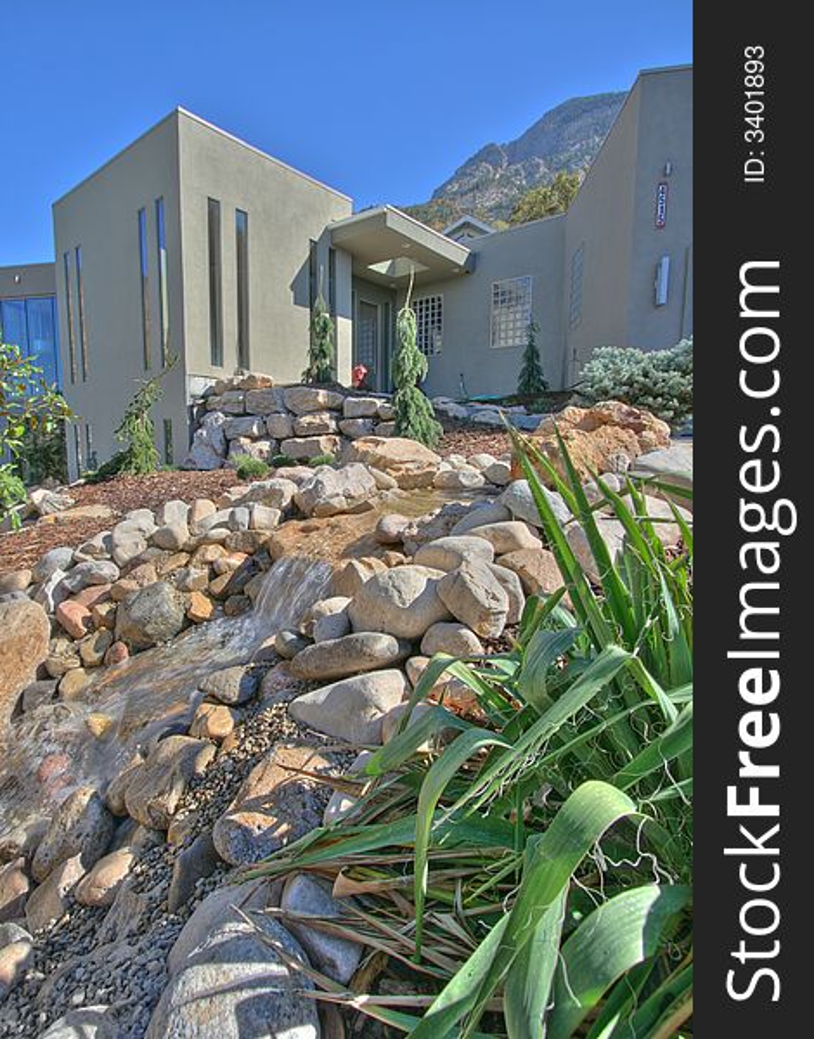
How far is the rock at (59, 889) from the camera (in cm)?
240.6
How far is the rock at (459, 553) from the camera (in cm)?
314.1
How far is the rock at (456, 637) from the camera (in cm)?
260.4
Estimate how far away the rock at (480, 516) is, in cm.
375.8
